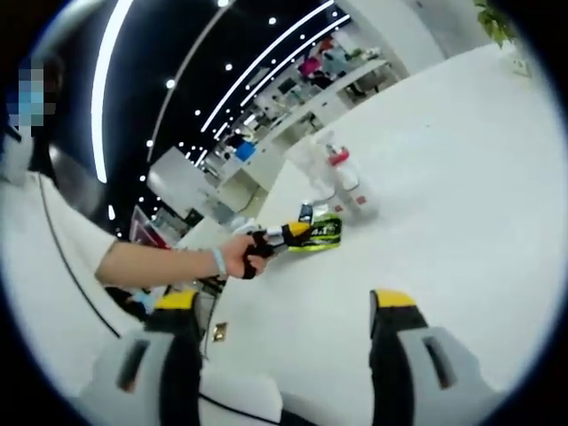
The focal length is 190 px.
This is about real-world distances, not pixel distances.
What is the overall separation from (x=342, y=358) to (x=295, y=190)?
0.577m

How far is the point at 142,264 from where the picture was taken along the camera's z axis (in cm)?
25.9

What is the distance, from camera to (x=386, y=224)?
0.284 meters

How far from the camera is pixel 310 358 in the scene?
21.0cm

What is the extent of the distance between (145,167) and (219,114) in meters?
2.646

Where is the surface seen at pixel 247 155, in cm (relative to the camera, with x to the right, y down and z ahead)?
(-65.3, -95.2, 303.9)

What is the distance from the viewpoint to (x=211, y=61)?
100.69 inches

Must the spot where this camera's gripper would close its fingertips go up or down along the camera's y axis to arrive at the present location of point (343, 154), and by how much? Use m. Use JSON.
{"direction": "up", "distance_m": 0.149}

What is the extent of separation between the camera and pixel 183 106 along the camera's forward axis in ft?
10.606

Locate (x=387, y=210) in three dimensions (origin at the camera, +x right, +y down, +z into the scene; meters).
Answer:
(0.184, -0.001, 0.300)

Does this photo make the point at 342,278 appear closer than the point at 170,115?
Yes

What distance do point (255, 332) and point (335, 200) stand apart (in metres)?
0.317

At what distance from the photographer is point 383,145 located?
17.15 inches

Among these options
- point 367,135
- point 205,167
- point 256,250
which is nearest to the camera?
point 256,250

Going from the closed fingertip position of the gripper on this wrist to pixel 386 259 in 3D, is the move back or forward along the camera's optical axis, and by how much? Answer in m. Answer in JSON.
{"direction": "forward", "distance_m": 0.114}

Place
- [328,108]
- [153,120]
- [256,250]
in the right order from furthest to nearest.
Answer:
[153,120]
[328,108]
[256,250]

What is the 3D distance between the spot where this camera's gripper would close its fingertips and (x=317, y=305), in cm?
18.9

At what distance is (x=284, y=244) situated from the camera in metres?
0.399

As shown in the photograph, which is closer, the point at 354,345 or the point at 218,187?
the point at 354,345

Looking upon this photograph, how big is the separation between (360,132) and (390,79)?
292.0 centimetres

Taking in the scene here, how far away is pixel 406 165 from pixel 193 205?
4.527 meters

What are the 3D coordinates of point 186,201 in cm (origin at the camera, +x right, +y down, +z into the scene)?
(-238.7, -22.9, 405.7)

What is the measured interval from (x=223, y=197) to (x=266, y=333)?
11.958 ft

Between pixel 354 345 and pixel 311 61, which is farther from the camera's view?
pixel 311 61

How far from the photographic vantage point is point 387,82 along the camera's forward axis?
7.310ft

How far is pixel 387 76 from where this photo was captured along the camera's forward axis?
215.2 cm

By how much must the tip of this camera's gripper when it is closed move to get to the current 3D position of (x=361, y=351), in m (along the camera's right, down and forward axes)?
(0.085, 0.121, 0.043)
